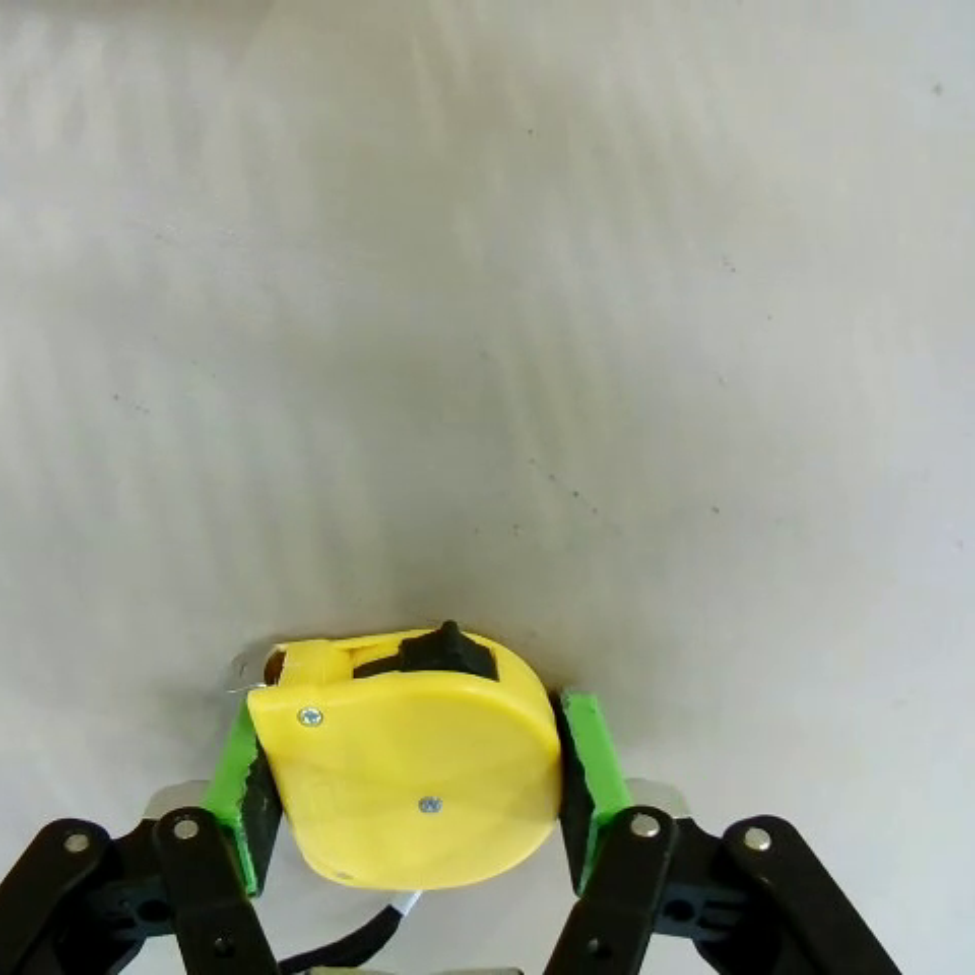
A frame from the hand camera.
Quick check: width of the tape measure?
approx. 2.0 in

